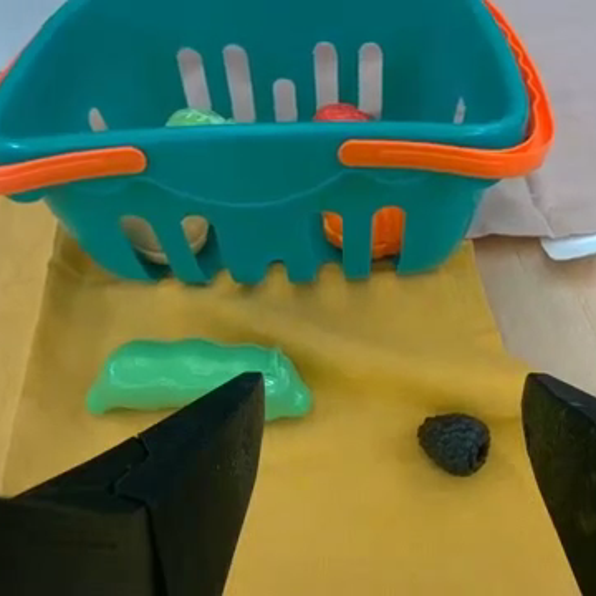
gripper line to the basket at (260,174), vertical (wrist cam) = Up: 0.03 meters.
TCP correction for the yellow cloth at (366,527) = Left: 0.00 meters, down: 0.09 meters.
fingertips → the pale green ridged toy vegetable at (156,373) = 0.14 meters.
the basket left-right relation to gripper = Left.
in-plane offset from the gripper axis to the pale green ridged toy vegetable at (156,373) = Left: 0.09 meters, down: 0.04 meters.
